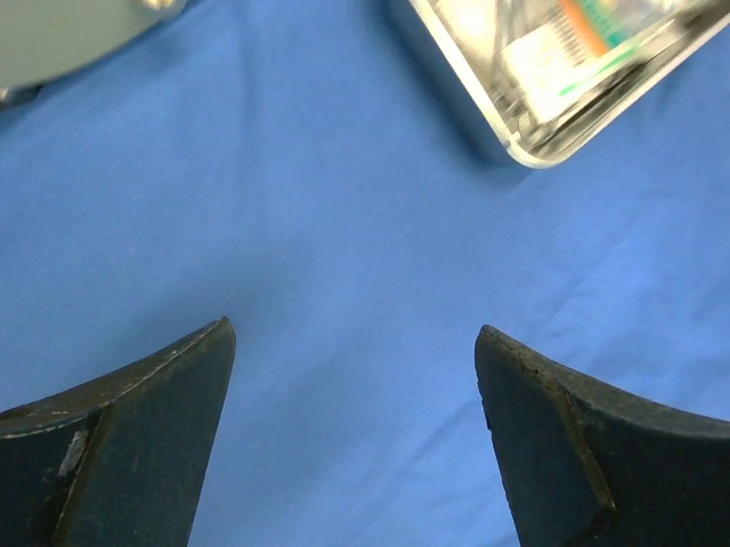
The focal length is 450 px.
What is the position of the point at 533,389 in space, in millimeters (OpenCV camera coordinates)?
(39, 25, 98)

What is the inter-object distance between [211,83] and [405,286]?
162 millimetres

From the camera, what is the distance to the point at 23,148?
0.738 ft

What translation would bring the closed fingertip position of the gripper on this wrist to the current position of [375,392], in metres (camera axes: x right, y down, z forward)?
(0.014, 0.053, 0.126)

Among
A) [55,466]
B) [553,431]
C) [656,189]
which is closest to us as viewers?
[55,466]

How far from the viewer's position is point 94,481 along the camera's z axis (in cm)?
7.2

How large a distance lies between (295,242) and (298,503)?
6.10 inches

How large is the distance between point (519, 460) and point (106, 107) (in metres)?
0.25

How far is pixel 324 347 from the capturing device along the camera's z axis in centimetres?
26.8

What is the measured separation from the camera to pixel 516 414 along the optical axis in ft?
0.36

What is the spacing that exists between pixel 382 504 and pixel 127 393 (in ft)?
0.77

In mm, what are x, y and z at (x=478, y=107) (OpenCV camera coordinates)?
(69, -95, 251)

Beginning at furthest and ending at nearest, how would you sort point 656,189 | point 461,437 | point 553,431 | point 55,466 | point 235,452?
1. point 656,189
2. point 461,437
3. point 235,452
4. point 553,431
5. point 55,466

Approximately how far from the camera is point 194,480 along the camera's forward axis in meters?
0.12

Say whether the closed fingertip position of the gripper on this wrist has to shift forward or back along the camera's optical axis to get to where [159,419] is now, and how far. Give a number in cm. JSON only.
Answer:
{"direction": "back", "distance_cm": 5.5}

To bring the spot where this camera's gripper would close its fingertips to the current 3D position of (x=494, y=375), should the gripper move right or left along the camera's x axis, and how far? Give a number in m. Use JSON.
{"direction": "right", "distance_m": 0.041}

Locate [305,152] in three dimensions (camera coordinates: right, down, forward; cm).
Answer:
(-3.0, -7.3, 26.3)

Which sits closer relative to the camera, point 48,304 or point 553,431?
point 553,431

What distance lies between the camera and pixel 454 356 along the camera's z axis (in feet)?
0.94

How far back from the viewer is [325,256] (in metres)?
0.27

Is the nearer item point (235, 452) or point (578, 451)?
point (578, 451)

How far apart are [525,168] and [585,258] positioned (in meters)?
0.08

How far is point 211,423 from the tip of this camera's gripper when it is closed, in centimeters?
5.1

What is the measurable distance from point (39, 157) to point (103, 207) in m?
0.04

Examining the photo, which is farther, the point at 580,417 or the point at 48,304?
the point at 48,304

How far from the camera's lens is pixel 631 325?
0.32m

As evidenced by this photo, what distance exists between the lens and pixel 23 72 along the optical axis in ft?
0.62
